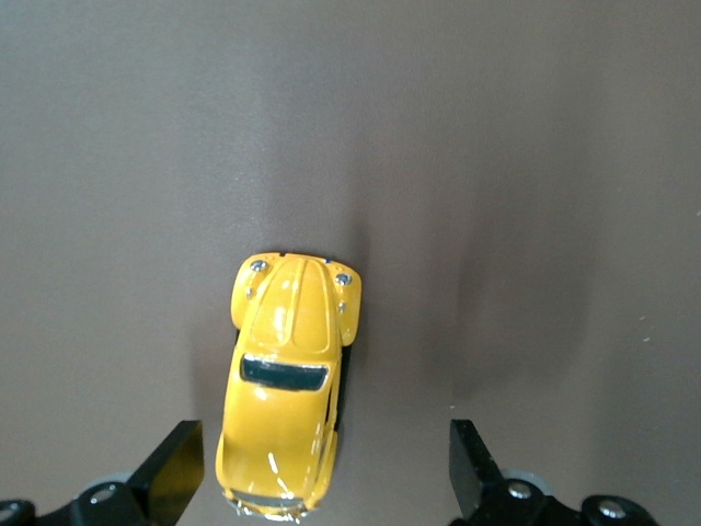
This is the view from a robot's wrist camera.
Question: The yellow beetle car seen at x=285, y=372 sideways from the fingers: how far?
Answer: 0.013 m left

